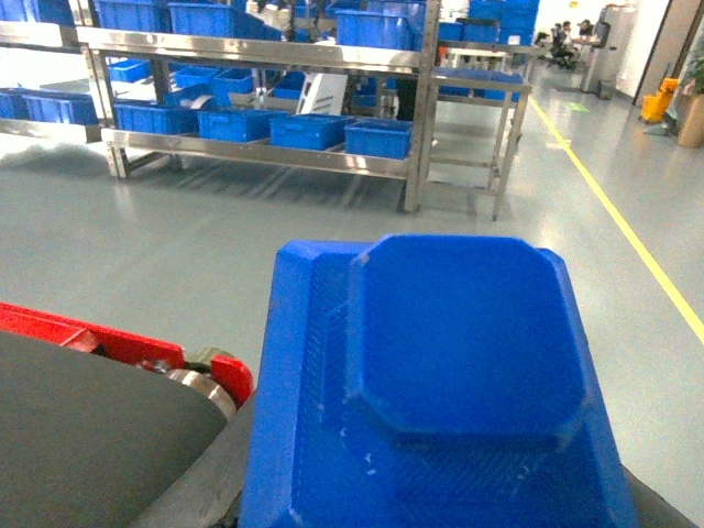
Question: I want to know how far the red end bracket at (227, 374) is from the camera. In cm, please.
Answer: About 41.7 centimeters.

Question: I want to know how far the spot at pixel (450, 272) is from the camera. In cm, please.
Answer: About 6.4 centimeters.

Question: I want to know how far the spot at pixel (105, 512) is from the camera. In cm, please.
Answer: About 29.7 centimeters.

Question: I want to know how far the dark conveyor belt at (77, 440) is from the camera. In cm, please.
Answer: About 33.1 centimeters.

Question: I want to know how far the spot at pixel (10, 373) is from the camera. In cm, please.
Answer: About 38.1 centimeters.

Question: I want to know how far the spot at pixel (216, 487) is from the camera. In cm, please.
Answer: About 6.8 centimeters.

